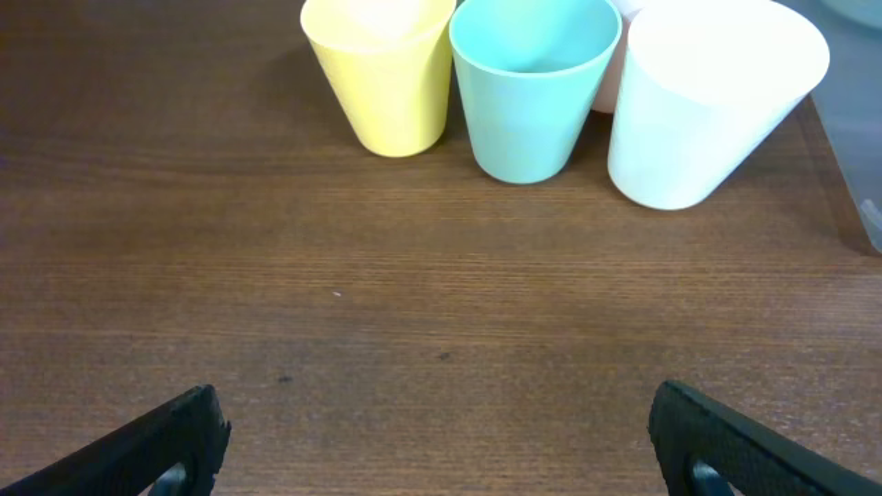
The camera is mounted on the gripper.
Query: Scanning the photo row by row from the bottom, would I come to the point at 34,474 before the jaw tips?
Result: Yes.
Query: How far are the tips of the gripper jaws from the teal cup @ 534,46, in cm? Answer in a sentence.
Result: The separation between the fingertips and the teal cup @ 534,46 measures 21.5 centimeters.
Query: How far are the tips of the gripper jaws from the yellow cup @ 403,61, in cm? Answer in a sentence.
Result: The separation between the fingertips and the yellow cup @ 403,61 measures 17.0 centimeters.
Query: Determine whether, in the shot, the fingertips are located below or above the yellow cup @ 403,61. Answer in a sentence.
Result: In the shot, the fingertips are below the yellow cup @ 403,61.
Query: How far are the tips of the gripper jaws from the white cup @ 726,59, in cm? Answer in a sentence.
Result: The separation between the fingertips and the white cup @ 726,59 measures 19.7 centimeters.
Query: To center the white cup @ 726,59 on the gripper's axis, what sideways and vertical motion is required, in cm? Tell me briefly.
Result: Move 12.5 centimeters to the right and 6.1 centimeters up.
